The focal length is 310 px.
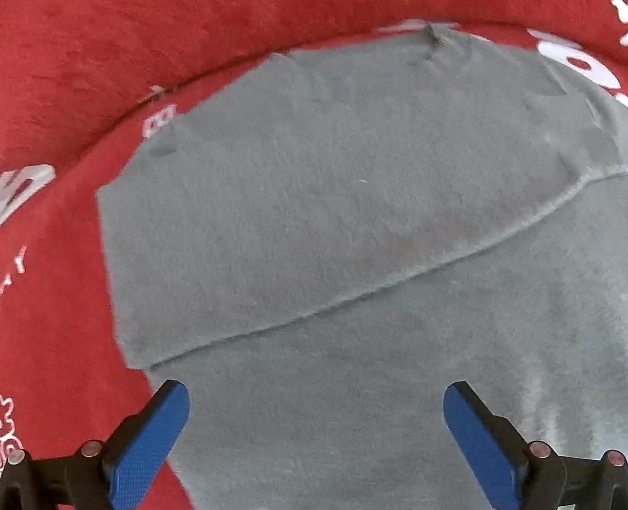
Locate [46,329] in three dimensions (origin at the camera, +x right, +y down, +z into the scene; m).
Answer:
(-0.267, 0.064, 0.219)

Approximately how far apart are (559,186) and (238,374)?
0.238 m

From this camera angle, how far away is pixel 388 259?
6.60 inches

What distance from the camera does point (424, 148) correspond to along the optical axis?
183 mm

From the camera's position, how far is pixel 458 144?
0.593ft

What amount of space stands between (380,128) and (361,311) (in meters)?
0.120

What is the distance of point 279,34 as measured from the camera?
224mm

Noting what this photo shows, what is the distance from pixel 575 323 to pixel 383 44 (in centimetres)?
26.6

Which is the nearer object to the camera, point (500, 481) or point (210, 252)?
point (500, 481)

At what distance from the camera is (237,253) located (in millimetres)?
181

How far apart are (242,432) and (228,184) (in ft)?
0.500

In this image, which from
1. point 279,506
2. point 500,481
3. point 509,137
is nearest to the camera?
point 500,481

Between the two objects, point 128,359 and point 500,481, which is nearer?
point 500,481

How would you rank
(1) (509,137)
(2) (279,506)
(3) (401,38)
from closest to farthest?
(2) (279,506), (1) (509,137), (3) (401,38)

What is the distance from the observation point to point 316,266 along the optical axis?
0.564 feet

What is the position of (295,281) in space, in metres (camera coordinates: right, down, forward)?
(-0.010, 0.014, 0.172)

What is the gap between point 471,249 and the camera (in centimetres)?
16.1

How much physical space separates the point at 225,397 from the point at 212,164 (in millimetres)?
152

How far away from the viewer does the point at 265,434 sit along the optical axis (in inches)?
5.88

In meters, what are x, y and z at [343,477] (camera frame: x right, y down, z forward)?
(0.017, 0.125, 0.144)

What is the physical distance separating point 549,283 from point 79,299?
0.364 metres

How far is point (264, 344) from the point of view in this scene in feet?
0.546
